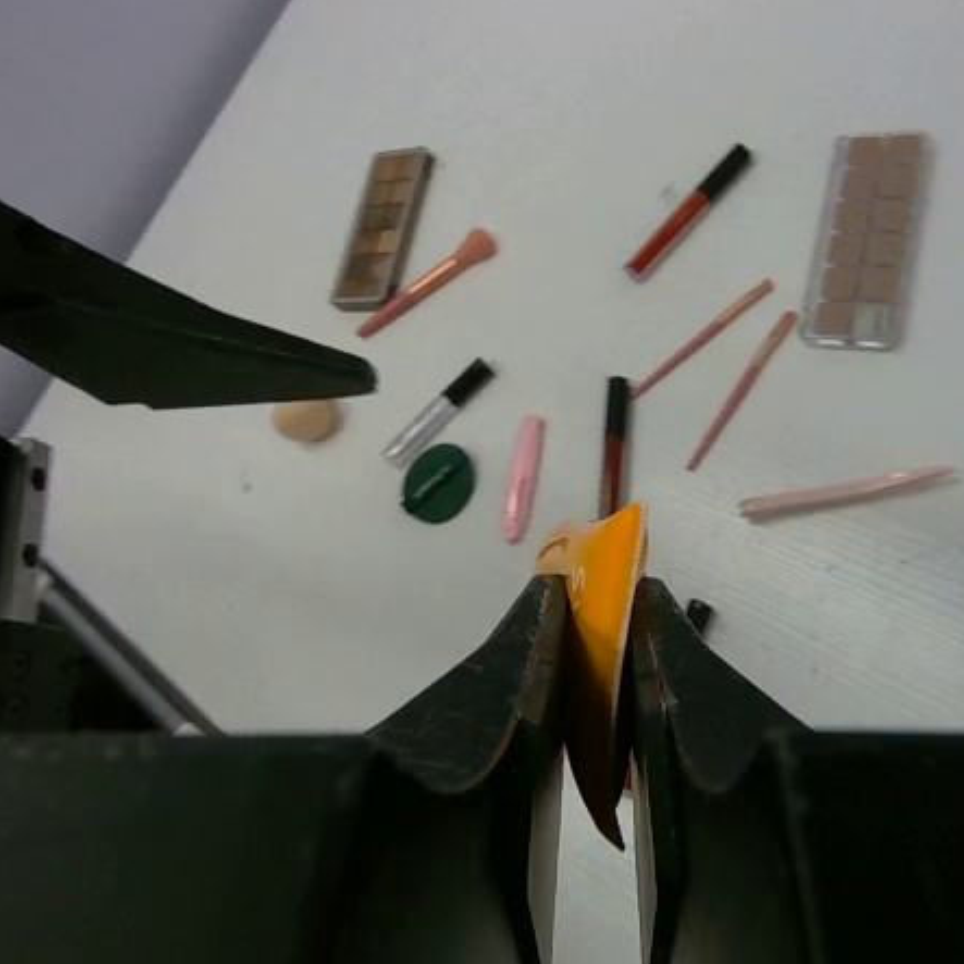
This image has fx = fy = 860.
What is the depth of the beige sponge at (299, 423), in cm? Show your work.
Actual size ≈ 4.5 cm
Edges: (273, 425), (342, 420)
Size in the image = sqrt((342 - 273)^2 + (425 - 420)^2) = 69 px
Depth = focal length * actual size / size in the image = 860 * 4.5 / 69 = 56.1 cm
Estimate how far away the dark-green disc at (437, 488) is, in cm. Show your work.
Actual size ≈ 5.1 cm
Edges: (421, 521), (458, 447)
Size in the image = sqrt((458 - 421)^2 + (521 - 447)^2) = 83 px
Depth = focal length * actual size / size in the image = 860 * 5.1 / 83 = 52.8 cm
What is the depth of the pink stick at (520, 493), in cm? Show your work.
Actual size ≈ 7.8 cm
Edges: (512, 543), (534, 416)
Size in the image = sqrt((534 - 512)^2 + (543 - 416)^2) = 129 px
Depth = focal length * actual size / size in the image = 860 * 7.8 / 129 = 52.0 cm
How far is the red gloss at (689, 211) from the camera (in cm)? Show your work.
Actual size ≈ 10.3 cm
Edges: (632, 275), (748, 148)
Size in the image = sqrt((748 - 632)^2 + (275 - 148)^2) = 172 px
Depth = focal length * actual size / size in the image = 860 * 10.3 / 172 = 51.5 cm
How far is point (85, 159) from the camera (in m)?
0.73
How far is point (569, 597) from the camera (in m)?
0.13
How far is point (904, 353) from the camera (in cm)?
44.6
